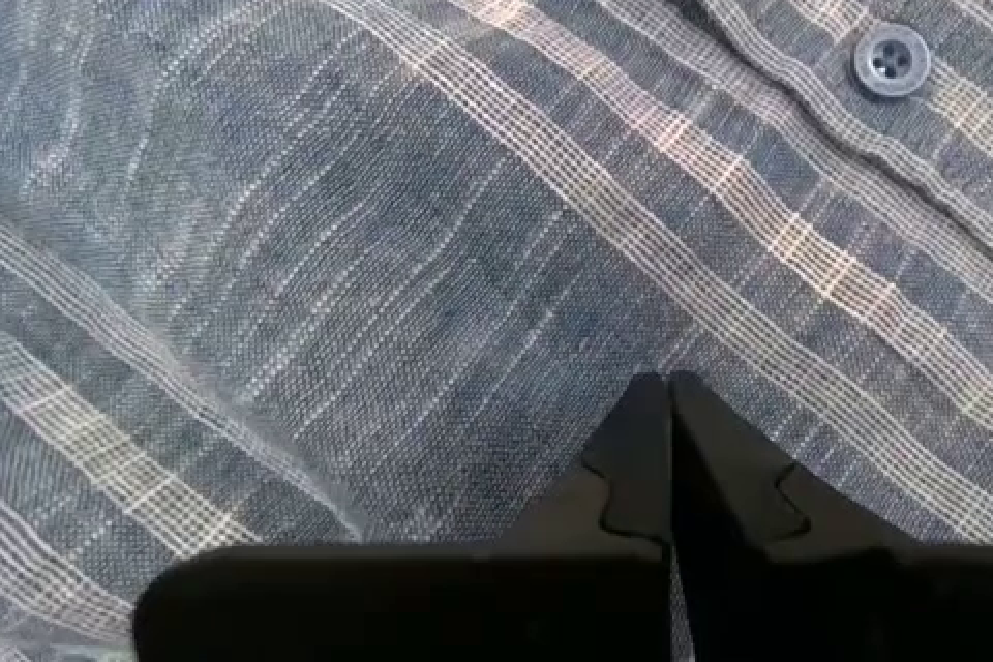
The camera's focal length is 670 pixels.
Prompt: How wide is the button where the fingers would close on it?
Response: 1.5 cm

